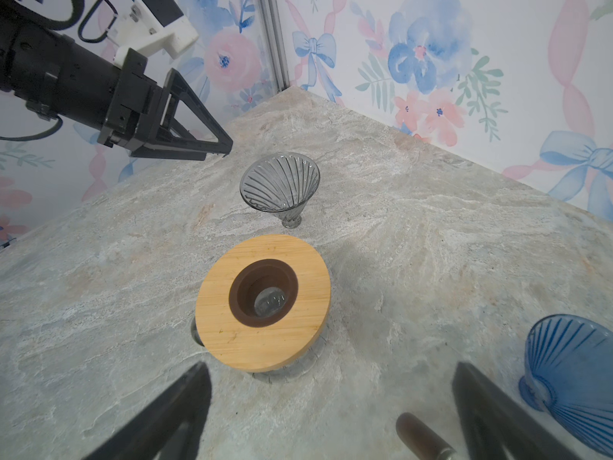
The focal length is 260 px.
If we only count the gripper's forward direction, how far is the grey fluted cone dripper located at 294,168 from the fingertips? A rough figure will do.
=> 319 millimeters
The grey fluted cone dripper located at 294,168 on the left side of the tool? (Y/N)
=> Y
